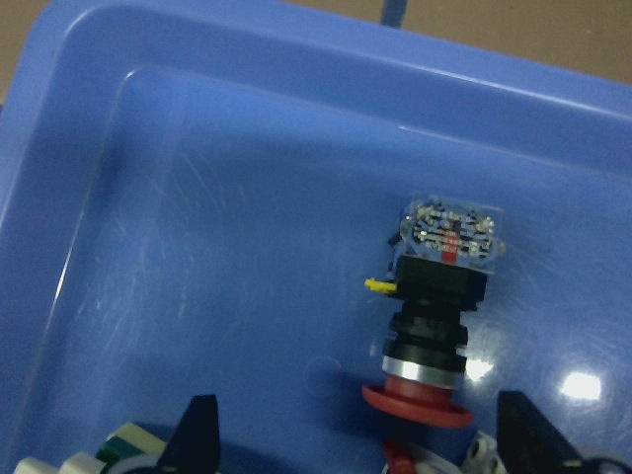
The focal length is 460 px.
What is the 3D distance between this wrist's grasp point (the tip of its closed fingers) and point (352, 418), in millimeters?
24

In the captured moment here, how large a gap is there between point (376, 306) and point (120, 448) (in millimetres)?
107

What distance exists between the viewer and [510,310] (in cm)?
18.5

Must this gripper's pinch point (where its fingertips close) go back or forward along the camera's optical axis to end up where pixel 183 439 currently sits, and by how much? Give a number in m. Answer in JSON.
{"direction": "back", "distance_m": 0.042}

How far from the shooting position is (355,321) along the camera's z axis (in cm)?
18.5

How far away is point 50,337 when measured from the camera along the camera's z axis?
0.601 ft

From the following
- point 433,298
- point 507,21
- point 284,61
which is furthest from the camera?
point 507,21

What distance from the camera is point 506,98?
16.9cm

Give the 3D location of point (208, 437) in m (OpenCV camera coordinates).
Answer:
(-0.032, 0.058, 0.134)

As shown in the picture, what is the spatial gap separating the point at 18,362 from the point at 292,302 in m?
0.108

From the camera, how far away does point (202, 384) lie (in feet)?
0.596

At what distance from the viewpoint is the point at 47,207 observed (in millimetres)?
176

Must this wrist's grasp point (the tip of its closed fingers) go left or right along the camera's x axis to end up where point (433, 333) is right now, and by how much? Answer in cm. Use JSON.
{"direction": "right", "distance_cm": 2.6}

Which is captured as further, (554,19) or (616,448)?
(554,19)

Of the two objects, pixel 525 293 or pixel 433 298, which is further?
pixel 525 293

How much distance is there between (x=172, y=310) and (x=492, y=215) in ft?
0.448

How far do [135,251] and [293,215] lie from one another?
6.6cm

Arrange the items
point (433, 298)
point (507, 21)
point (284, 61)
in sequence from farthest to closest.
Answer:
point (507, 21)
point (284, 61)
point (433, 298)

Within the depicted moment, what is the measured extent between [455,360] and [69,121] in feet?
0.553

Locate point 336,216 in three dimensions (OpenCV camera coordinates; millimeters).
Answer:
(7, -9, 190)

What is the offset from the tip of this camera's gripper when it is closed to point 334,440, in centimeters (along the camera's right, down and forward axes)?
(-0.6, 2.2, 1.9)

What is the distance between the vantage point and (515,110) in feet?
0.567

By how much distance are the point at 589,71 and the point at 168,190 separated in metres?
0.187

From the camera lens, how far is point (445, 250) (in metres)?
0.159

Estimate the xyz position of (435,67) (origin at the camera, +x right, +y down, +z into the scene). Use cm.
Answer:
(4.3, -6.2, 16.7)

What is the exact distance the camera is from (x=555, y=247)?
0.188 metres
